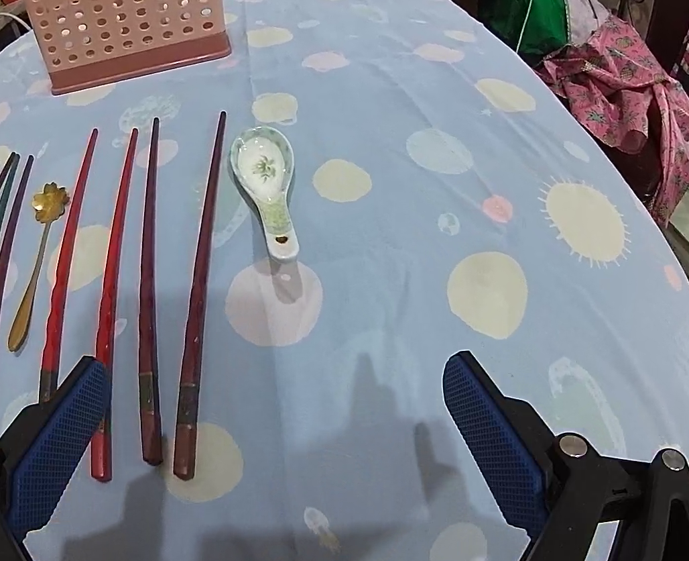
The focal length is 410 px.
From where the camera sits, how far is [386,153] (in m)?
0.26

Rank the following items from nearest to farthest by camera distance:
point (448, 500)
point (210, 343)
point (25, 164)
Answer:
point (448, 500) < point (210, 343) < point (25, 164)

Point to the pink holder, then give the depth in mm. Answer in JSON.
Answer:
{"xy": [127, 8], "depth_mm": 265}

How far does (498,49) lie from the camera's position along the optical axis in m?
0.37

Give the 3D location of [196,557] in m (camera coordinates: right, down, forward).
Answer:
(-0.051, 0.108, 0.125)

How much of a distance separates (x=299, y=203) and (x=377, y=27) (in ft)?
0.91

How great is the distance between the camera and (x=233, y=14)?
0.41 m

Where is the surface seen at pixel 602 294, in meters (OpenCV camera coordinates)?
(0.147, 0.011, 0.203)

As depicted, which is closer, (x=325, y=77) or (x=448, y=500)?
(x=448, y=500)

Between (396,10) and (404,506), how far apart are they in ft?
1.61

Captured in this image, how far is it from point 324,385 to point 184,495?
74 mm

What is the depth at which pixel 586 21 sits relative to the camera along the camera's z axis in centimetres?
75.0

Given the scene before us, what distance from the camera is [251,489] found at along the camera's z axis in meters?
0.14

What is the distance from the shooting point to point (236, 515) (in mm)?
138

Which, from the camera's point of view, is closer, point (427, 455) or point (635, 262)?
point (427, 455)

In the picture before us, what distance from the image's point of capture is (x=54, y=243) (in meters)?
0.20

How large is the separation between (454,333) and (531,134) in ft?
0.60

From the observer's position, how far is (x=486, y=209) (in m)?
0.23
